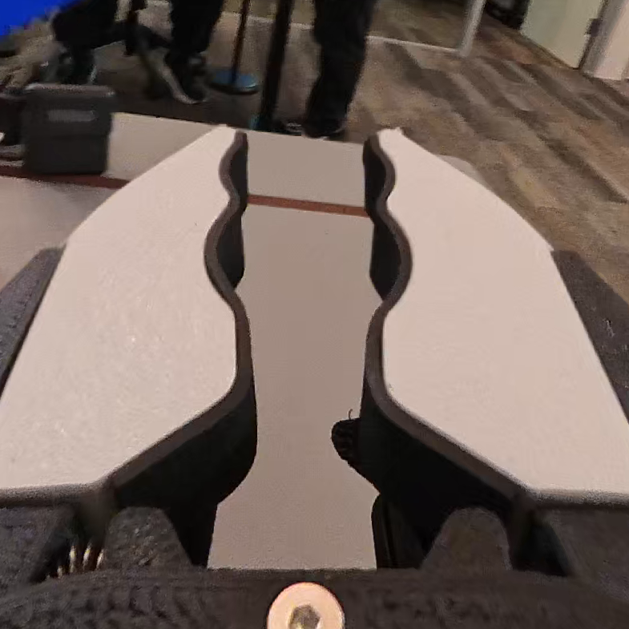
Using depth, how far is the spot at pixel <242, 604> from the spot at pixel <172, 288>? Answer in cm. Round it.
4 centimeters

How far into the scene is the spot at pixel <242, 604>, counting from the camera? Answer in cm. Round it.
6 centimeters

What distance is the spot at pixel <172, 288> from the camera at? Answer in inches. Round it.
3 inches

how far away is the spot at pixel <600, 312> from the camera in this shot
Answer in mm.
86 millimeters

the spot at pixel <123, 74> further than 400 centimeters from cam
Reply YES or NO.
NO

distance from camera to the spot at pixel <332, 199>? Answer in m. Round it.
0.65 meters

